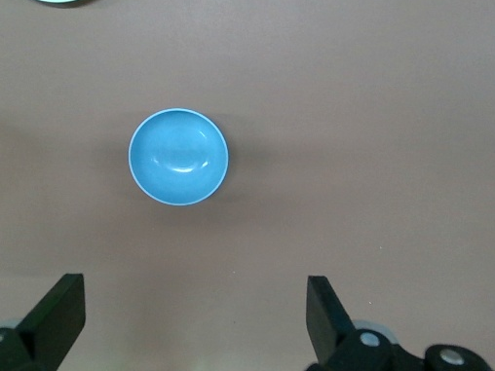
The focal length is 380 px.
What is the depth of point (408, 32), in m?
0.526
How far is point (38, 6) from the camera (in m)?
0.513
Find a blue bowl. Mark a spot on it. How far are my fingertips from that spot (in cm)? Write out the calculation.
Where the fingertips would meet: at (197, 284), depth ≈ 16.4 cm
Blue bowl: at (178, 156), depth ≈ 55.0 cm
Forward = object depth − fingertip depth = 55.0 − 16.4 = 38.6 cm
Right of the fingertips ≈ -5.1 cm
Down from the fingertips ≈ -4.1 cm
Total distance = √(forward² + right² + down²) = √(38.6² + (-5.1)² + (-4.1)²) = 39.2 cm
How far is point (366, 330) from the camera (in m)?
0.109
